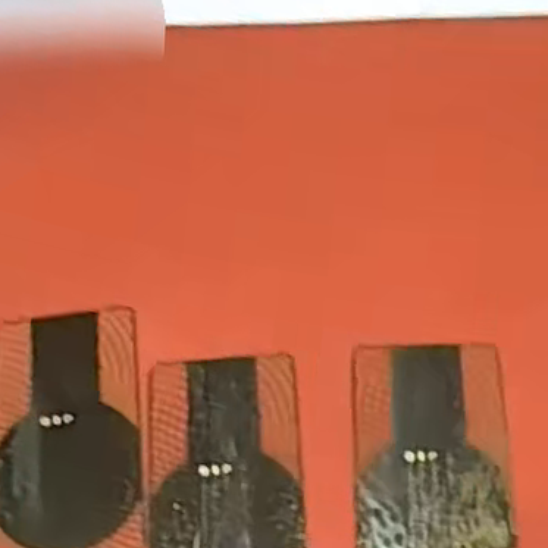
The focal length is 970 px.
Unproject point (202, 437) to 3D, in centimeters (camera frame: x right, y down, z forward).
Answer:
(-2.3, 5.3, 31.3)

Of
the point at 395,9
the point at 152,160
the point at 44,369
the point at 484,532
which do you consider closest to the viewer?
the point at 484,532

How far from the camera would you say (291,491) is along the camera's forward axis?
0.303 m

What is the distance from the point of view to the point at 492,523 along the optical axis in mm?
293

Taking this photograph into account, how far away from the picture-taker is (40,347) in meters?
0.335

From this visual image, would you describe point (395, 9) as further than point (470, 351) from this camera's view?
Yes

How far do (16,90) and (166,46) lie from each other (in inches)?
2.34

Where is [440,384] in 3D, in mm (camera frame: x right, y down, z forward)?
(54, 36, 316)

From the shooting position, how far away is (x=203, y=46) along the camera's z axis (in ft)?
1.270

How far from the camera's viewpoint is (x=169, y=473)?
30.8 cm

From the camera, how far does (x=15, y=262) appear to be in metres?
0.348

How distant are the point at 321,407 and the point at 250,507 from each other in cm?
4.0

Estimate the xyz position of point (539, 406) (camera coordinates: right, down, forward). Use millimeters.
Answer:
(86, 43, 309)

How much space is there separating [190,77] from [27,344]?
0.397 ft

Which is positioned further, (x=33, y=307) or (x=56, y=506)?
(x=33, y=307)

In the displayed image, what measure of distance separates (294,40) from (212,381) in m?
0.155

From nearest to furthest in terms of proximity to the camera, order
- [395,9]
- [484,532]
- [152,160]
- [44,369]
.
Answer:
[484,532], [44,369], [152,160], [395,9]

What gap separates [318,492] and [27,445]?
0.096 m

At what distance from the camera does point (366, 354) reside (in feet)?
1.066

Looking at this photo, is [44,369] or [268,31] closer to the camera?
[44,369]

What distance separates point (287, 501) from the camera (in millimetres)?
301

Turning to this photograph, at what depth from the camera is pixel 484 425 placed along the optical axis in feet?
1.011

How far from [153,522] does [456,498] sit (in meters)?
0.094
